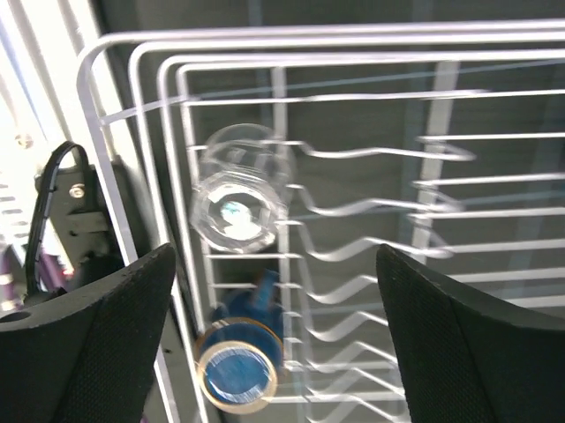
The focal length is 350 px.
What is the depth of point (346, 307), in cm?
33.0
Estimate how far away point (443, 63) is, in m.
0.238
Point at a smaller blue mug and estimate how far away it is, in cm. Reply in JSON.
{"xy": [240, 350], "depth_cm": 21.9}
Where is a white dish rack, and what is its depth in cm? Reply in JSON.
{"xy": [364, 385], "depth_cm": 38.0}
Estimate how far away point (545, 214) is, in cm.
29.3
